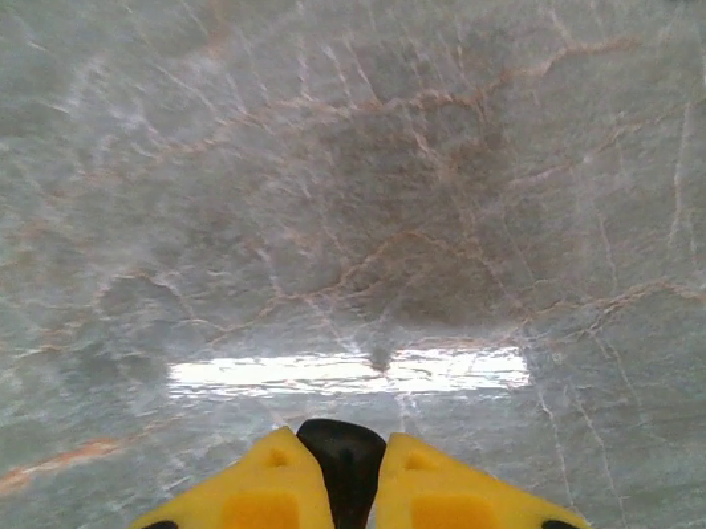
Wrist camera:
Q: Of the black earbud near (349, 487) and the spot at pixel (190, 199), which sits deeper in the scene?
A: It's the spot at pixel (190, 199).
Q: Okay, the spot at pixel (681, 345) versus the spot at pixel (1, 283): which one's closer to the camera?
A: The spot at pixel (681, 345), by the look of it.
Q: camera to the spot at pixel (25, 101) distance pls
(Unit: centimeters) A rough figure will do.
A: Depth: 12 centimetres.
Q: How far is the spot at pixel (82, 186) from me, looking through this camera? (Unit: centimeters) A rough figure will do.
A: Approximately 12 centimetres.
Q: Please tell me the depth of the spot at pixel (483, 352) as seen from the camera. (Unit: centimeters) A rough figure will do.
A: Its depth is about 12 centimetres.
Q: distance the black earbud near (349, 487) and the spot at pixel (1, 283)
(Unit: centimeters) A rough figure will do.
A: It comes to 11 centimetres.
